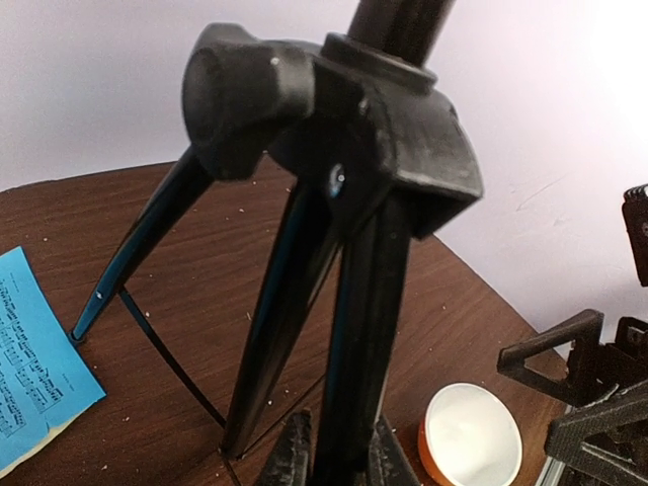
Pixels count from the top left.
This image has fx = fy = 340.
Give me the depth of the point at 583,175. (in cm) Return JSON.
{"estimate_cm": 45.8}
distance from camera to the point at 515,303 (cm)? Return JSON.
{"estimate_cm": 59.5}
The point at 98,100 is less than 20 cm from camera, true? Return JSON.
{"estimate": false}
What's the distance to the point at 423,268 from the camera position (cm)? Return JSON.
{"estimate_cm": 53.6}
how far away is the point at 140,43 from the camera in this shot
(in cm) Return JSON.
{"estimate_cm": 36.2}
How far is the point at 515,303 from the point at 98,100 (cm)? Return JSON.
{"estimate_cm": 79.1}
